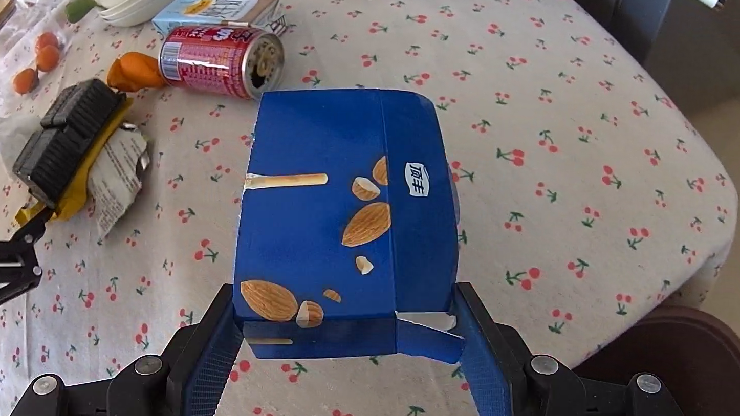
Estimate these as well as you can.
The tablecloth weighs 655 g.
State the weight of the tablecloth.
655 g
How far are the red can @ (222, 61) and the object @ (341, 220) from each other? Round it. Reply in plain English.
The Euclidean distance from the red can @ (222, 61) to the object @ (341, 220) measures 0.16 meters.
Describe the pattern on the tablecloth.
The tablecloth has small red cherries with green leaves printed on a pale background.
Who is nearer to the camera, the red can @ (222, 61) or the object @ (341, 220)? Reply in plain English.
Depth-wise, of the red can @ (222, 61) and the object @ (341, 220), the nearer is the object @ (341, 220).
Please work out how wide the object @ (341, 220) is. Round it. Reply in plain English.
The object @ (341, 220) is roughly 0.07 meters across.
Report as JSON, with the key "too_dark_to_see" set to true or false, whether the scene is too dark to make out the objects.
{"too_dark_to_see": false}
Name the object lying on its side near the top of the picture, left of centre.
It is a red drink can.
